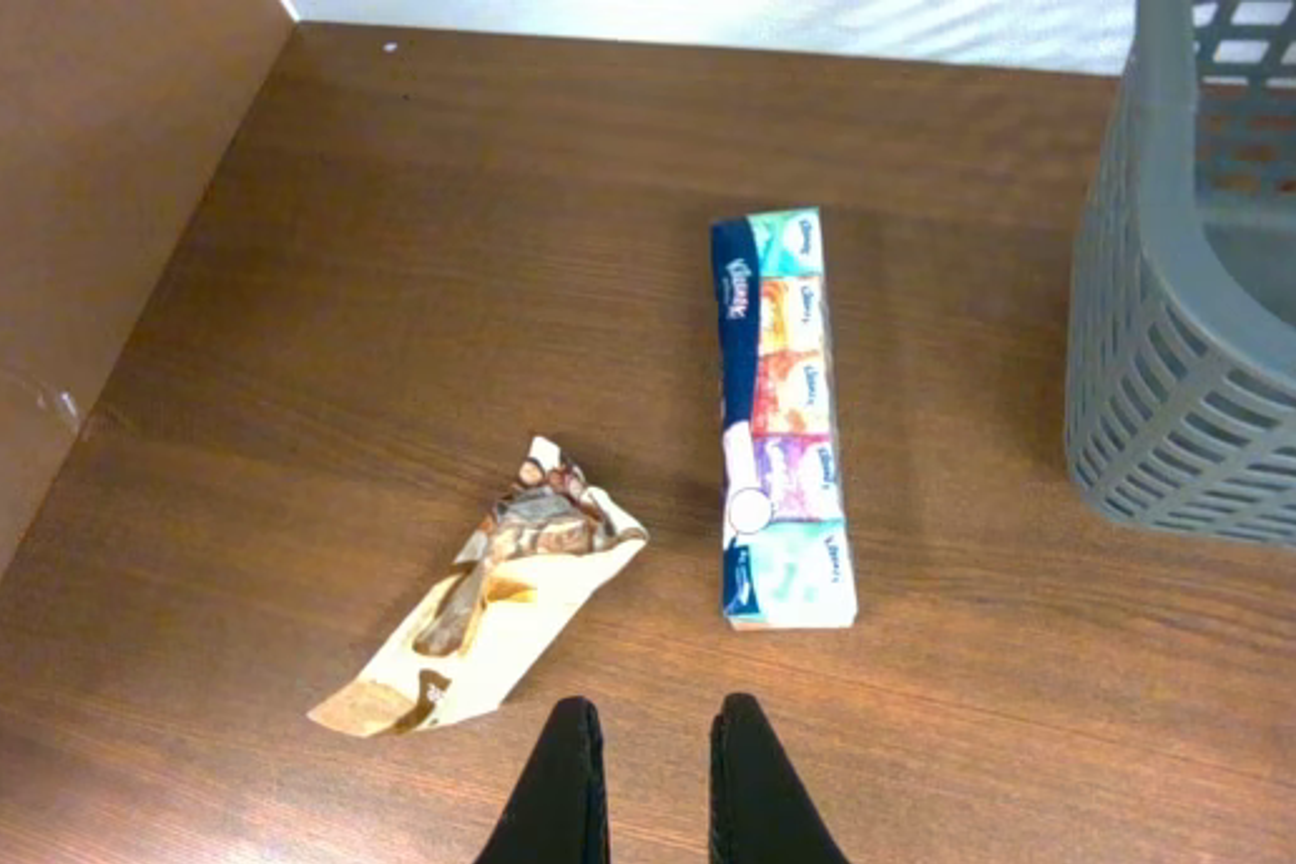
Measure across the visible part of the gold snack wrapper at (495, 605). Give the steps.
True size ≈ 18.0 cm
Edge pixels: (391, 732), (593, 488)
Apparent size = √((593 - 391)² + (732 - 488)²) = 317 px
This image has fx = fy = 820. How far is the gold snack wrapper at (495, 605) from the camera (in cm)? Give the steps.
Depth = focal length × true size / apparent size = 820 × 18.0 / 317 = 46.6 cm
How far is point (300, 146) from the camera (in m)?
0.697
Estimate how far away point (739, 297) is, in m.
0.516
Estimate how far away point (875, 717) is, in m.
0.473
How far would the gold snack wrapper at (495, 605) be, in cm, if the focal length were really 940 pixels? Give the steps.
Depth = focal length × true size / apparent size = 940 × 18.0 / 317 = 53.4 cm
